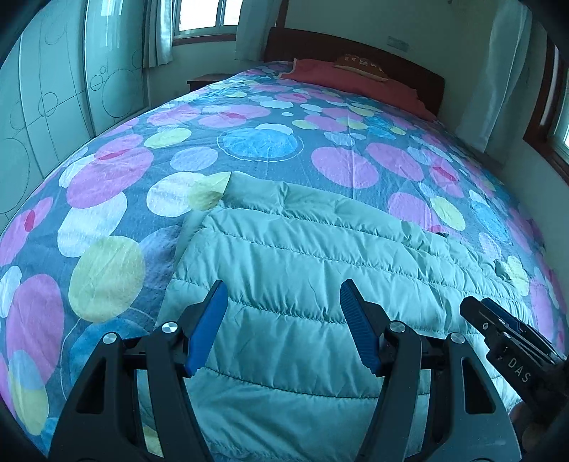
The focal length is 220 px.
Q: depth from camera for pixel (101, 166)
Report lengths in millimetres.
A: 279 millimetres
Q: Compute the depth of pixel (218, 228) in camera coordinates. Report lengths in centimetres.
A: 18.2 centimetres
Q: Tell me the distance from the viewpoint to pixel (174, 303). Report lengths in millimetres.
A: 127 millimetres
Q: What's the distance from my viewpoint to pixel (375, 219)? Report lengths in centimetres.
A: 22.0 centimetres
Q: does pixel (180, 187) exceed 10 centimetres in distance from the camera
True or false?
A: true
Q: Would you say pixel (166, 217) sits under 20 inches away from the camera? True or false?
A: true
